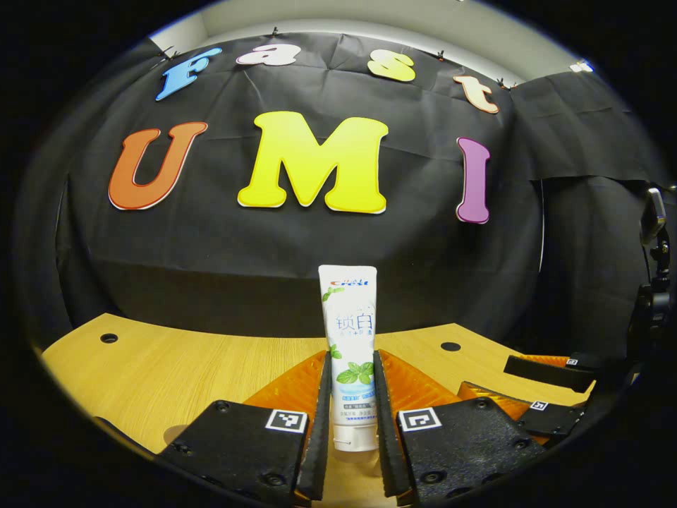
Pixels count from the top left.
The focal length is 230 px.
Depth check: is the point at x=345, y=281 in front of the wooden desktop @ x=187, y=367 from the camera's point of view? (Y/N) Y
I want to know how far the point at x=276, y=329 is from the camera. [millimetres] Maybe 474 mm.
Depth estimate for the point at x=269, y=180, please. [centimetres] That's 46.1 cm.
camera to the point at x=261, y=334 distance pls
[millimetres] 468 mm, roughly.
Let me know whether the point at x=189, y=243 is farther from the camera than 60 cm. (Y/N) N
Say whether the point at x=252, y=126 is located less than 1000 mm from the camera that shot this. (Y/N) Y
